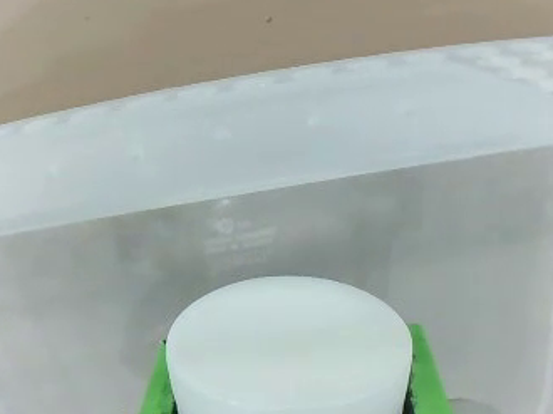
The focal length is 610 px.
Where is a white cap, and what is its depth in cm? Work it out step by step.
Pixel: (290, 367)
Edges: (170, 373), (409, 373)
Size in pixels = 409 - 170 = 239 px
Physical size ~ 4.9 cm
Distance from the camera = focal length * physical size / size in pixels = 610 * 4.9 / 239 = 12.5 cm
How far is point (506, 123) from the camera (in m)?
0.067
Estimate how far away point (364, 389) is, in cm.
11.5
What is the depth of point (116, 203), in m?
0.069
